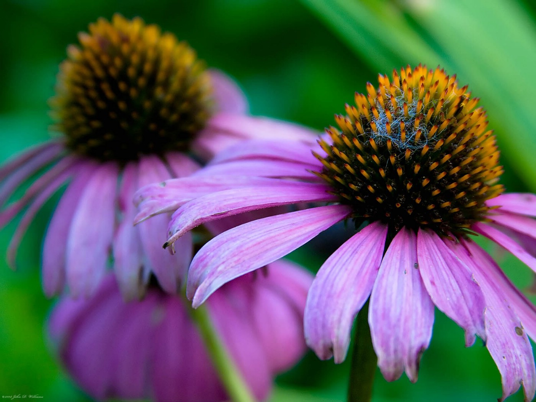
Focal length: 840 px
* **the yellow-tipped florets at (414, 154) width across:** 0.033 metres
